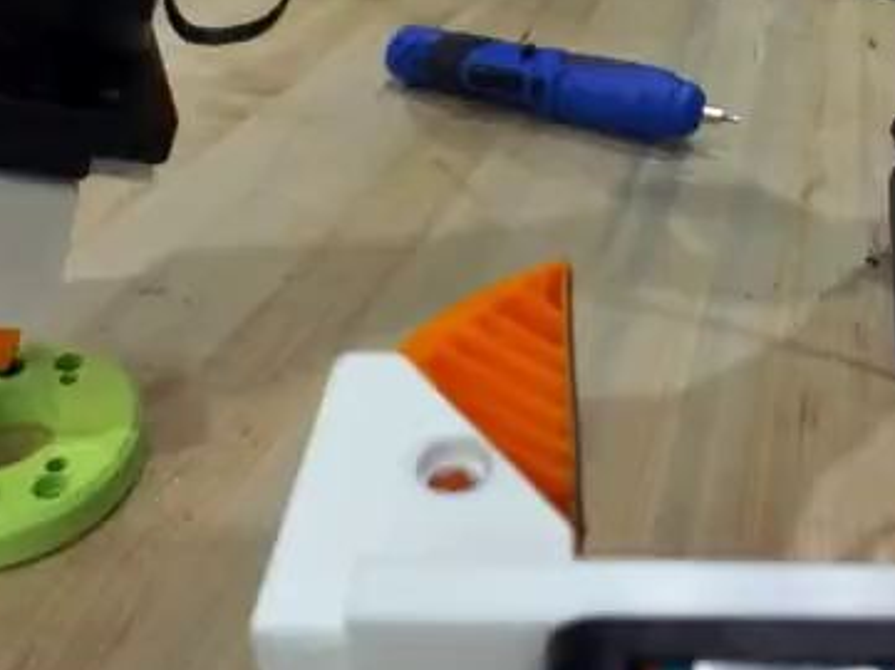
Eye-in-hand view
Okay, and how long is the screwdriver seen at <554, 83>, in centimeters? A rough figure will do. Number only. 23
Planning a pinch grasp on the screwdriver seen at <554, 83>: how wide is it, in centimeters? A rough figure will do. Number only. 5
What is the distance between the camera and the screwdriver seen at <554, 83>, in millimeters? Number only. 560
